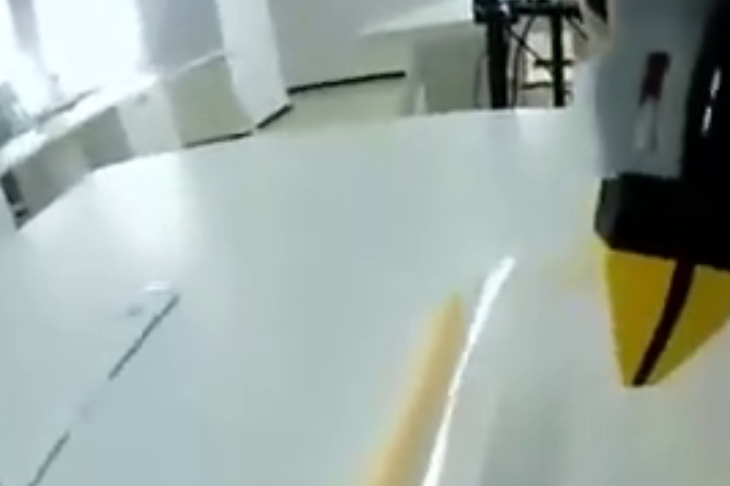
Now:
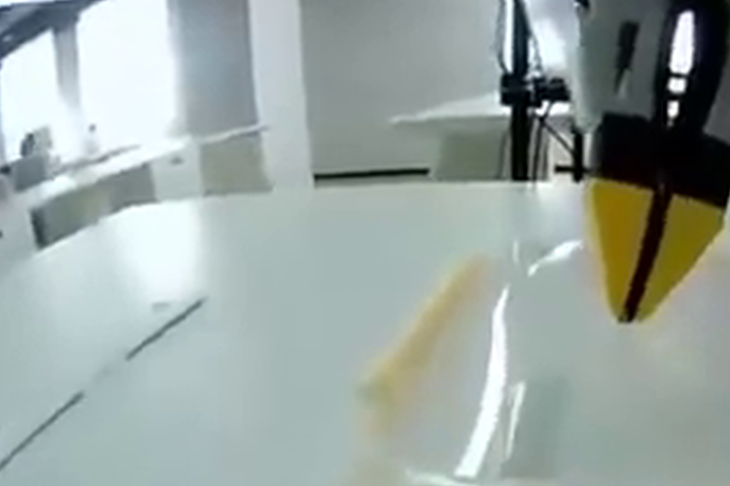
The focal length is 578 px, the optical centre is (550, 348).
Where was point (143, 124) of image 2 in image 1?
[106, 66]
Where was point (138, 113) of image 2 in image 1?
[99, 56]
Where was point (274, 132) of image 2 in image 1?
[242, 59]
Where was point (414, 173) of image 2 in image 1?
[390, 78]
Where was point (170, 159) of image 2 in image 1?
[137, 99]
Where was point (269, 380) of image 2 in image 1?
[262, 405]
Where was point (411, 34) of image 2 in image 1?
out of view
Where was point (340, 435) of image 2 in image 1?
[345, 475]
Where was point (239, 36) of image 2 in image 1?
out of view
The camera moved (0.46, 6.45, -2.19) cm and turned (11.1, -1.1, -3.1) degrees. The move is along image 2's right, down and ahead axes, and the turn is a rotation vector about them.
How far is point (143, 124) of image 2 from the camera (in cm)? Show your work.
Same point in image 1: (106, 66)
Lens distortion: too large to triangulate
Depth ≈ 411.7 cm
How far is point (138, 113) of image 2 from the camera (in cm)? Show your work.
Same point in image 1: (99, 56)
Lens distortion: too large to triangulate
Depth ≈ 408.5 cm
